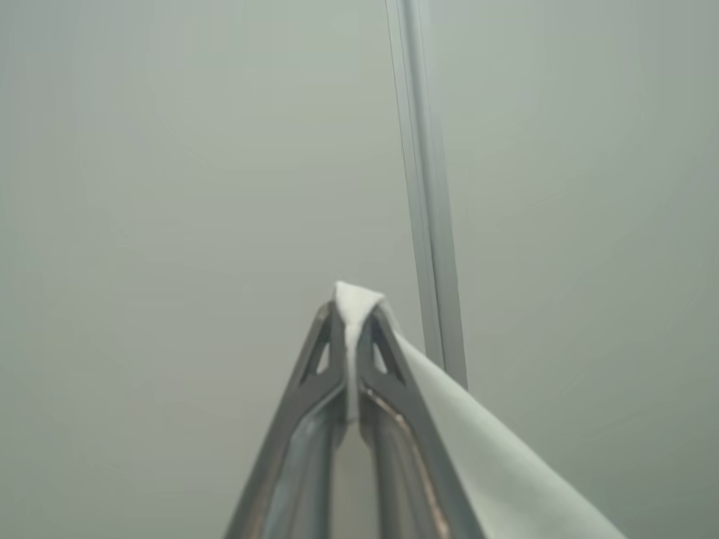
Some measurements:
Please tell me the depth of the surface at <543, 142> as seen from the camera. The surface at <543, 142> sits about 75.8cm away.
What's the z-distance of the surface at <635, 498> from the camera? It's roughly 80.6cm from the lens.
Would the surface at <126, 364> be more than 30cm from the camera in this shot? Yes
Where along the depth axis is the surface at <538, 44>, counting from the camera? Looks like 75.2cm.
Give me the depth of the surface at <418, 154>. 69.7cm or so.
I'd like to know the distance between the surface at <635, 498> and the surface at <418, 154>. The distance is about 74.8cm.
